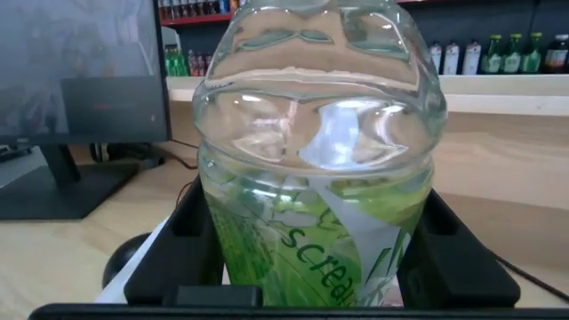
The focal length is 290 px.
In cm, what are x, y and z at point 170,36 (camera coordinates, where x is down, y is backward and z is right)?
(-99.3, -230.1, -88.9)

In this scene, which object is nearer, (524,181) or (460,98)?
(460,98)

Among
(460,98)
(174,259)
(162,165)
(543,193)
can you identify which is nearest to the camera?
(174,259)

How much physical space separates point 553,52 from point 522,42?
188 millimetres

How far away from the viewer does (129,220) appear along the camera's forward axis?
45.2 cm

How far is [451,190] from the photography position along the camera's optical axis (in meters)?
0.46

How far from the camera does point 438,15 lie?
5.460 ft

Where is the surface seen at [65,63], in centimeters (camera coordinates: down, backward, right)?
(-15.4, -45.7, -34.2)

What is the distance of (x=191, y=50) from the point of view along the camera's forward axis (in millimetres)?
2269

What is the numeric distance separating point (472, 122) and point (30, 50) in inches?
26.75

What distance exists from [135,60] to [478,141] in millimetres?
529

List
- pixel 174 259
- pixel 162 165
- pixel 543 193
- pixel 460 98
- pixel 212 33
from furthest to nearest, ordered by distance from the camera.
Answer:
pixel 212 33, pixel 162 165, pixel 543 193, pixel 460 98, pixel 174 259

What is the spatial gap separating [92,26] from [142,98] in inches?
5.08

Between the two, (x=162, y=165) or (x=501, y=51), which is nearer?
(x=162, y=165)

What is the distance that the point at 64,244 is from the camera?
410 millimetres

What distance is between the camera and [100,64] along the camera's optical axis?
0.45 metres

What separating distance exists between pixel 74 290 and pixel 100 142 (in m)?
0.23

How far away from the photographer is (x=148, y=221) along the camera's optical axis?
0.45 m

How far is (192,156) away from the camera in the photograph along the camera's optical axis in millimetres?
622

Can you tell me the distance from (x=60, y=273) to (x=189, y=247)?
395mm

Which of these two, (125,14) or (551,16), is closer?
(125,14)

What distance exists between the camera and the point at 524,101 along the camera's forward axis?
292 millimetres

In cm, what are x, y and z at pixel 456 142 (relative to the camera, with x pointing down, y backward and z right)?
(-2.8, -43.3, 26.0)
